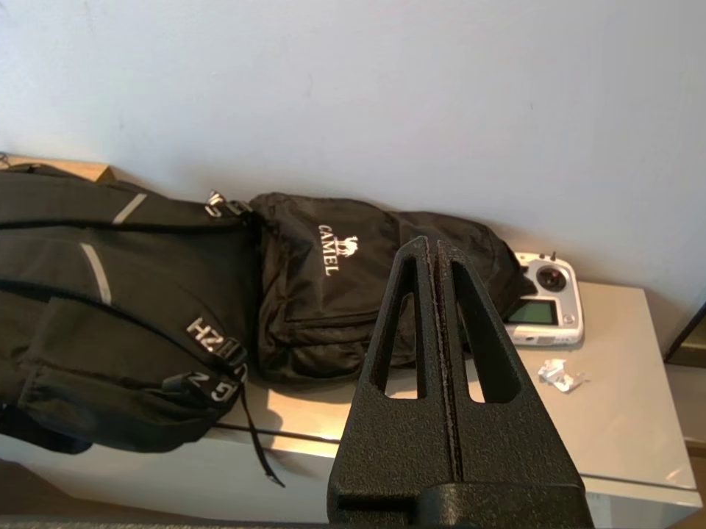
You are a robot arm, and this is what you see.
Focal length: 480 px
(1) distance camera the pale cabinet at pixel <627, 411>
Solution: 62 cm
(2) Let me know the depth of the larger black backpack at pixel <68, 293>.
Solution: 51 cm
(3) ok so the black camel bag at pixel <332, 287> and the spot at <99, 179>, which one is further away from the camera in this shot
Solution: The spot at <99, 179>
